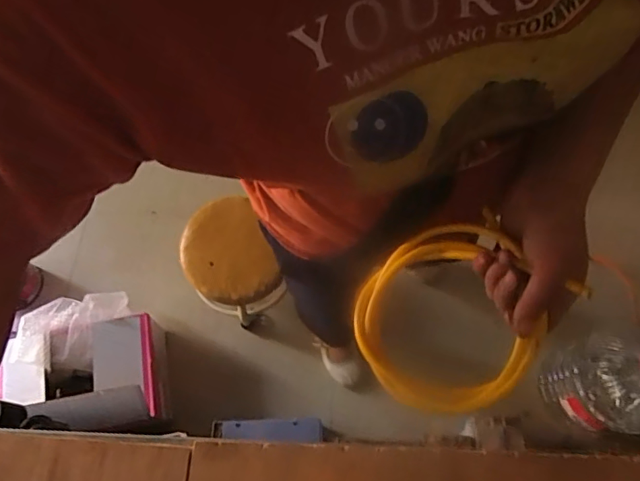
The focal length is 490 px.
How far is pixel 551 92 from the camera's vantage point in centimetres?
29.2

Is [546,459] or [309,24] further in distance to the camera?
[546,459]

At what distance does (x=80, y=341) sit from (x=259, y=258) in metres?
0.49

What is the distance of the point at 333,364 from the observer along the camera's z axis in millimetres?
1340

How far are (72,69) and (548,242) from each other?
13.20 inches

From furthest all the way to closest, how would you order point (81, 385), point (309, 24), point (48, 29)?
1. point (81, 385)
2. point (309, 24)
3. point (48, 29)

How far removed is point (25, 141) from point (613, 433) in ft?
4.49

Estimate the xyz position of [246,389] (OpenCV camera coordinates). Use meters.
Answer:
(-0.197, 0.399, 1.308)

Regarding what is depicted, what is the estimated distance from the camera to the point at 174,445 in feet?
1.78

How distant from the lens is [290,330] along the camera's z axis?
55.61 inches

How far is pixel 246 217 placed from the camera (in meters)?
1.28

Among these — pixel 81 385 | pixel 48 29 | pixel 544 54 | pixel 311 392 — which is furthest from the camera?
pixel 311 392

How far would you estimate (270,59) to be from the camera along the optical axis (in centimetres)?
23.6

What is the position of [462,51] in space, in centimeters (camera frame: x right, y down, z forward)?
(7.6, -10.0, 25.9)

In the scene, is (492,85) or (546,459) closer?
(492,85)

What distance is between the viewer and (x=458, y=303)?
128.1cm

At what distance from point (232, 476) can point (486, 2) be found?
507 mm

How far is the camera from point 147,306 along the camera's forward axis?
137.0 centimetres

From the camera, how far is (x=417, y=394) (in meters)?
0.41

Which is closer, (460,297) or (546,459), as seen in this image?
(546,459)

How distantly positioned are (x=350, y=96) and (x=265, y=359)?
3.891 ft

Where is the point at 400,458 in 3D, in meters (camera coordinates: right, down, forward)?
(0.088, 0.240, 0.537)

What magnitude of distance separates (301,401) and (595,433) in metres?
0.74
